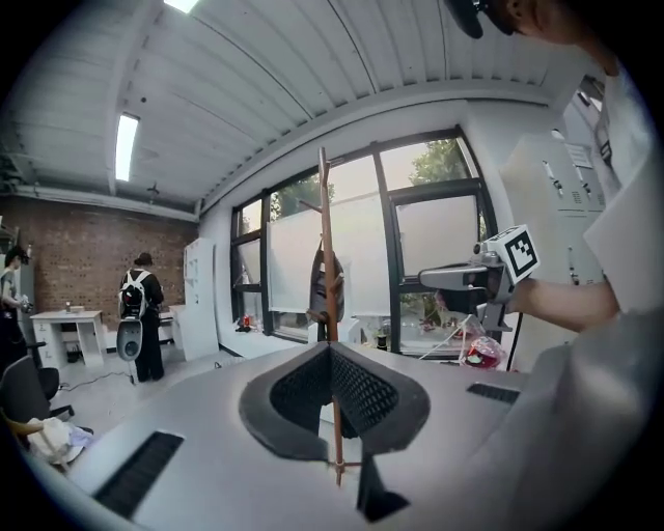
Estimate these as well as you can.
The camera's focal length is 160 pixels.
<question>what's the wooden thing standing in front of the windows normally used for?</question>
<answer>hanging coats and bags</answer>
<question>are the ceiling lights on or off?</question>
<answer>on</answer>
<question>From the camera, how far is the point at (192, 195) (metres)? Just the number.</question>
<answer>2.34</answer>
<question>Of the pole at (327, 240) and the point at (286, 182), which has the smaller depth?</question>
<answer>pole at (327, 240)</answer>
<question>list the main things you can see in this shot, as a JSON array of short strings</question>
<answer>["coat rack", "dark item hanging on the rack", "windows", "people", "white backpack", "desk", "office chair", "lockers", "ceiling lights", "brick wall", "cube with a black and white marker", "black gripper jaws"]</answer>
